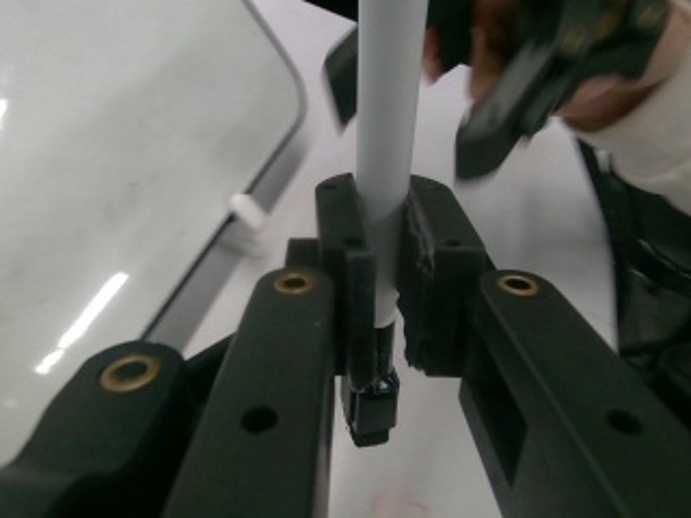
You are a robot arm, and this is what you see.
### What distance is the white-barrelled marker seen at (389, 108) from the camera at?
9 cm.

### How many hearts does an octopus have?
An octopus has three hearts.

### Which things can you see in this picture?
A dark gripper, a white stick with a black end, a glossy whiteboard-like panel, a second dark gripper and part of someone's hand.

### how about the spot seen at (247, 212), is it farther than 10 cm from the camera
Yes.

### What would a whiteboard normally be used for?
Writing and drawing on

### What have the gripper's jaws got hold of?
A white marker-like stick with a black end

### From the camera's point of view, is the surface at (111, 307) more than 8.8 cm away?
Yes.

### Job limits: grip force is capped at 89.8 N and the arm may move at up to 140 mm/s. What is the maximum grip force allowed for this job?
89.8 N

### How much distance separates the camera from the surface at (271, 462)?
5 cm.

